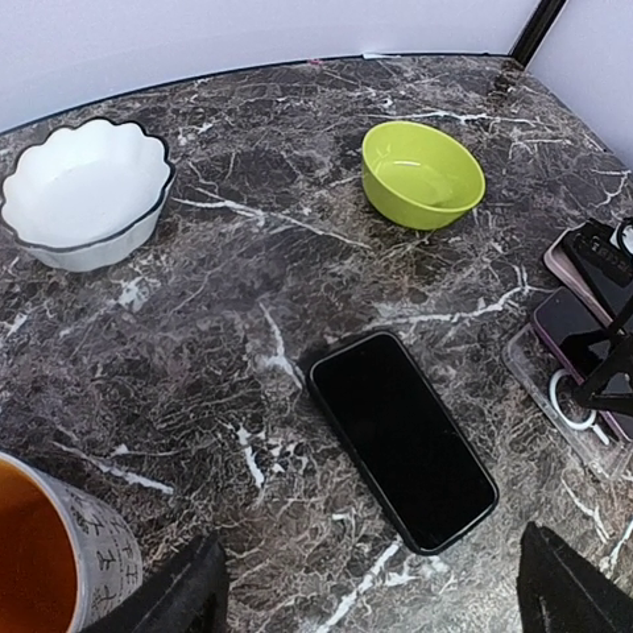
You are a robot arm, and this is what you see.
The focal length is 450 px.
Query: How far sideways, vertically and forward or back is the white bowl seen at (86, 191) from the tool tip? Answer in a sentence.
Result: Reaching the white bowl seen at (86, 191) means the fingers travel 23.0 cm to the left, 5.5 cm up and 26.3 cm forward.
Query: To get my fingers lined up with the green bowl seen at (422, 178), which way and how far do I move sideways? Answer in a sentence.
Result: I need to move sideways to line up with the green bowl seen at (422, 178), and the move is 5.1 cm to the right.
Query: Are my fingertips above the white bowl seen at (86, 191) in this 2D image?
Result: Nope.
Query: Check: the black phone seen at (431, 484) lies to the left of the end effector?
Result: Nope
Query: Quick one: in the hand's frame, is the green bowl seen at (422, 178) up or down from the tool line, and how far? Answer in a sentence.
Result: Seen from the wrist camera, the green bowl seen at (422, 178) sits off the gripper axis vertically, at 4.0 cm up.
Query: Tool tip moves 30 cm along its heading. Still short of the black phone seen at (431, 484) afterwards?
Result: Nope
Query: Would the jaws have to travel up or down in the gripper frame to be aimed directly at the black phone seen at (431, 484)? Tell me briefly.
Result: You'd move down.
